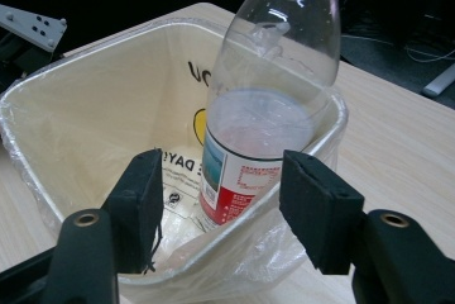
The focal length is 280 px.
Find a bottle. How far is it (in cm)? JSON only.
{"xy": [276, 69], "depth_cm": 12.4}
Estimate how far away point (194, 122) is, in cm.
28.4
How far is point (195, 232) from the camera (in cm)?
25.1
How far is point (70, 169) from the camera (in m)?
0.222
